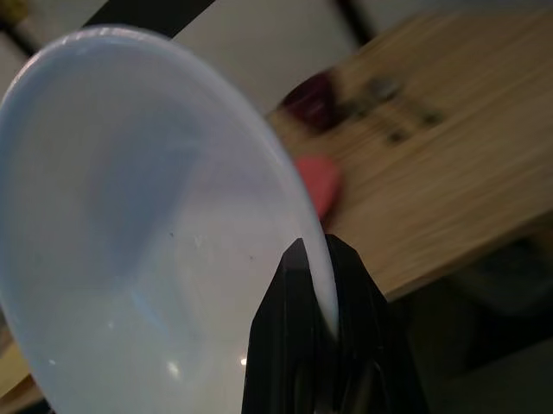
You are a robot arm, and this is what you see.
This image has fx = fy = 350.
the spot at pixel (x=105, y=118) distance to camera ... 12.1 cm
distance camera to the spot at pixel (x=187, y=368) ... 14.3 cm
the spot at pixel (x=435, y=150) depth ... 32.6 cm
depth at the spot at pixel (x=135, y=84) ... 10.5 cm
